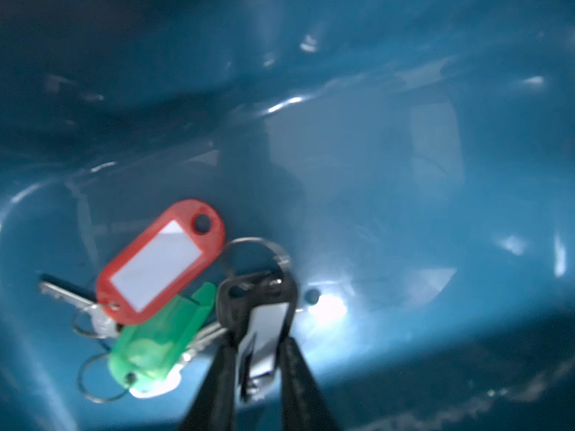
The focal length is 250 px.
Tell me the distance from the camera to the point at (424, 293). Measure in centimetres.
10.1 centimeters.
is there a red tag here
Yes.
